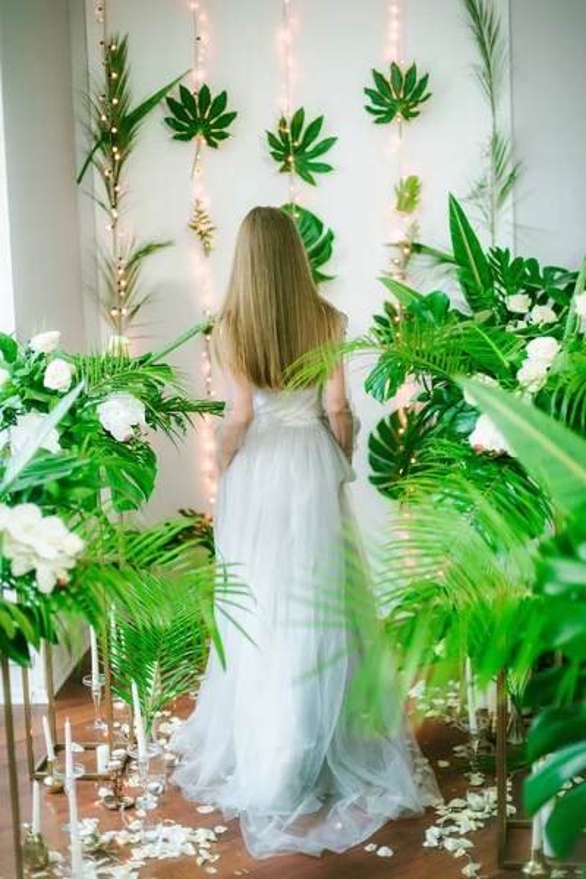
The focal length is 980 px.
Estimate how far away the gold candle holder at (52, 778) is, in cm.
290.2
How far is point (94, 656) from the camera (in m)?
3.169
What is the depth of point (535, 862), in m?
2.312
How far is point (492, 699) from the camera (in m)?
3.254
